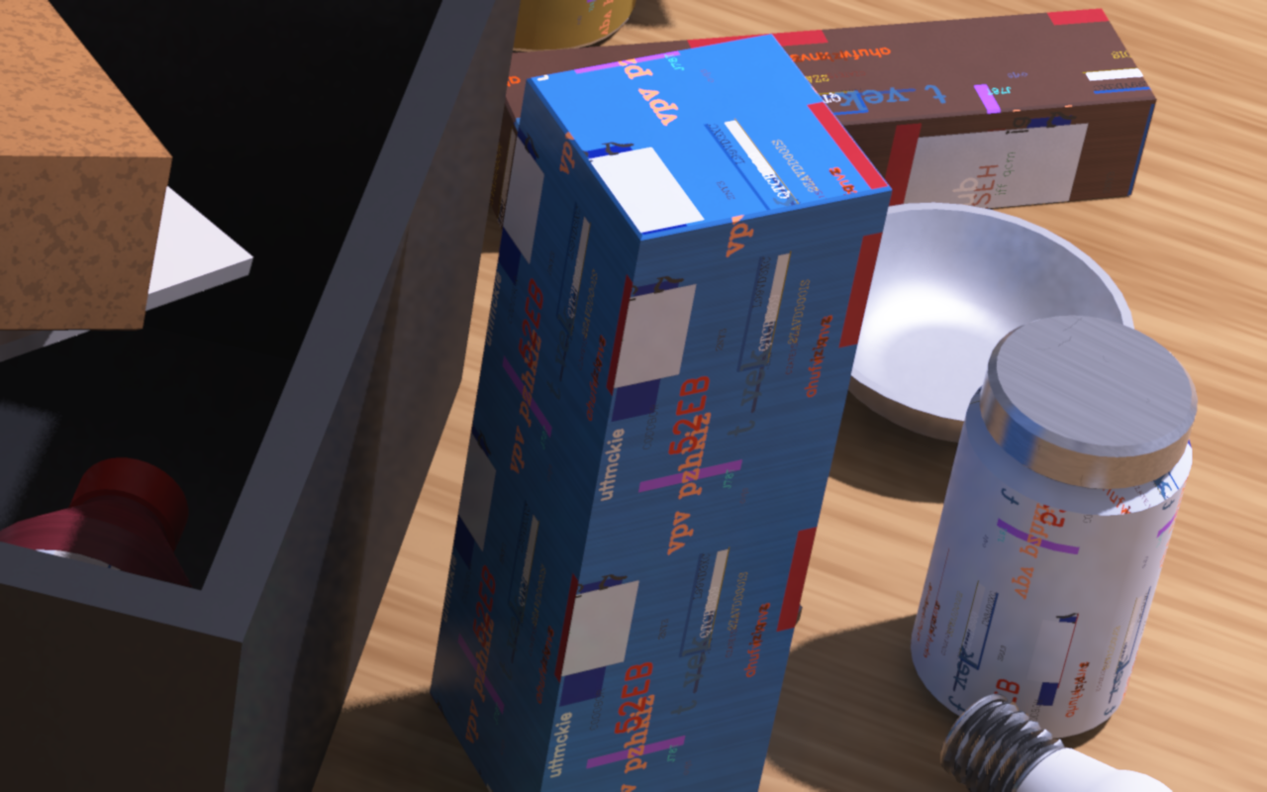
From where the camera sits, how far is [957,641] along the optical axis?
4.255ft

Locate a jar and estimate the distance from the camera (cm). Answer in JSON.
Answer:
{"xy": [1056, 522], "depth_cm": 125.6}

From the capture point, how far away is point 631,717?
1.24m

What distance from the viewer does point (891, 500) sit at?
4.531 feet

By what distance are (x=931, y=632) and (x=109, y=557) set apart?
9.00 inches

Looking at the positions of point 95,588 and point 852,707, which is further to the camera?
point 852,707

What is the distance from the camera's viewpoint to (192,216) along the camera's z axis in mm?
1239

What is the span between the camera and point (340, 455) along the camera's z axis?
1.15 metres

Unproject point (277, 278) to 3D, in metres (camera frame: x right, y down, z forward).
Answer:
(-0.100, -0.033, 1.368)

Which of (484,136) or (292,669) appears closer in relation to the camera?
(292,669)

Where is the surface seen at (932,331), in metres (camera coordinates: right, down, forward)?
(0.088, -0.019, 1.434)

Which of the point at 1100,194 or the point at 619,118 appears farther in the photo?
the point at 1100,194

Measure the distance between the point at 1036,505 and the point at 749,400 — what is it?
0.371 feet

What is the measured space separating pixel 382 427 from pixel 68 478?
0.475 ft

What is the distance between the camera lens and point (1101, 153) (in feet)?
4.88

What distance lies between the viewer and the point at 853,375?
1.38 meters

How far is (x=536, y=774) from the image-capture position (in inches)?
48.79
